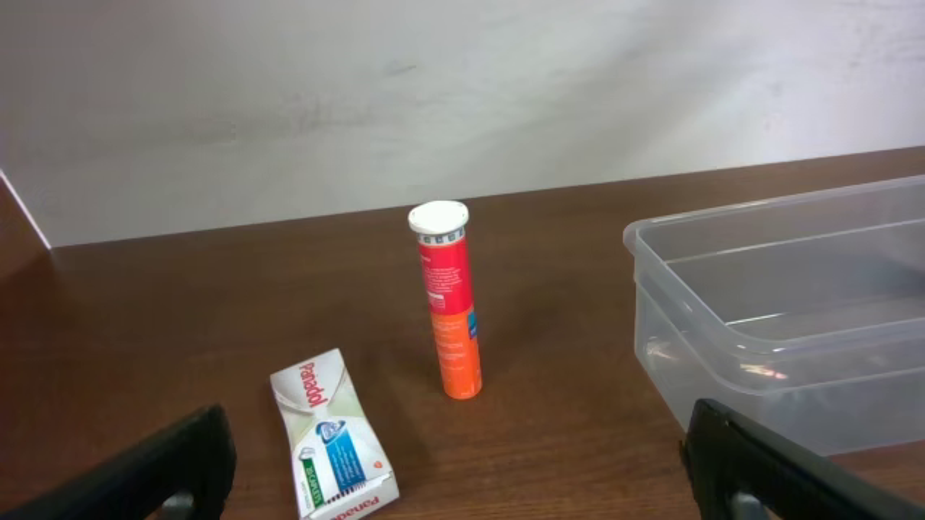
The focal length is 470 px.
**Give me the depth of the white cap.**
I'd estimate 26.7 cm.

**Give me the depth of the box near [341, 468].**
I'd estimate 24.9 cm.

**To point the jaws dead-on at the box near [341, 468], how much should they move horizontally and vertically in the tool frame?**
Move the gripper 6.5 cm to the left and 13.7 cm down.

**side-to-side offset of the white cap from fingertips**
Probably 1.4 cm to the left.

